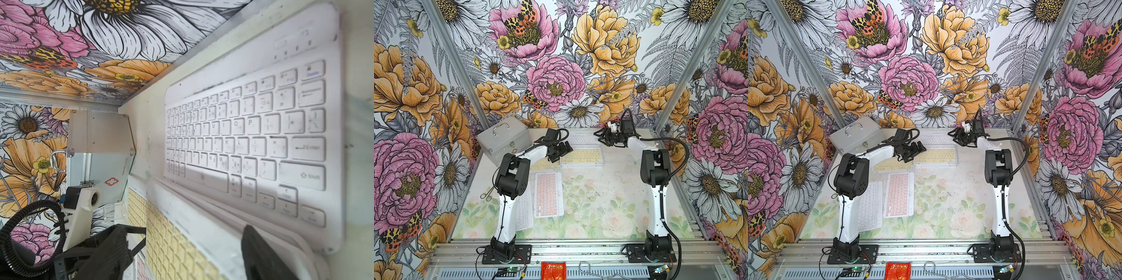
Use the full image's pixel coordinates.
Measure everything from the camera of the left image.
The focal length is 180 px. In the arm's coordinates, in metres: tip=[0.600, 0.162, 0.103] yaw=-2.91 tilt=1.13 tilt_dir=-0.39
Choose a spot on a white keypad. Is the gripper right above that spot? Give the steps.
White keypad: at (250, 137)
Spot straight below the gripper: (282, 209)
Error right in the image ≈ -0.027 m
Error up in the image ≈ 0.054 m
Image right, in the arm's axes = (cos(yaw), sin(yaw)) = (cos(-2.91), sin(-2.91)) = (-0.973, -0.230)
Image up, in the arm's axes = (-sin(yaw), cos(yaw)) = (0.230, -0.973)
Move = error right × image right + error up × image up = -0.027 × (-0.973, -0.230) + 0.054 × (0.230, -0.973) = (0.039, -0.046) m
Target = tip + move = (0.600, 0.162) + (0.039, -0.046) = (0.639, 0.116) m
Distance to move = √(0.039² + (-0.046)²) = 0.060 m
Lined up (within 0.02 m)? 0.060 ≥ 0.02, so no
